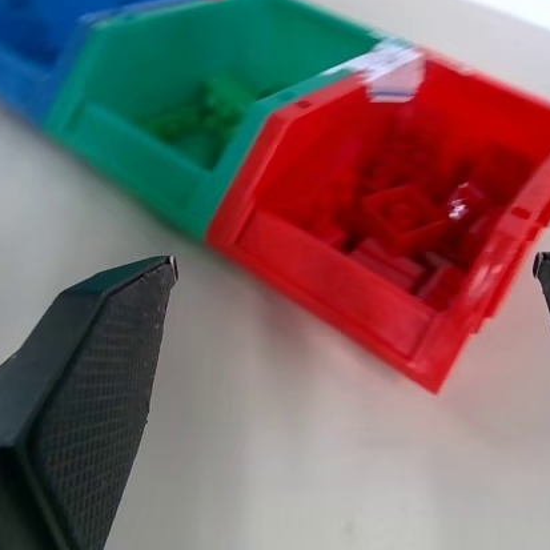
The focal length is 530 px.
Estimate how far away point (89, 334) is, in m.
0.067
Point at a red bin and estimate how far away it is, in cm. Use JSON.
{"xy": [396, 217], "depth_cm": 26.2}
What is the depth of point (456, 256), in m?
0.254
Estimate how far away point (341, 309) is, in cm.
22.3
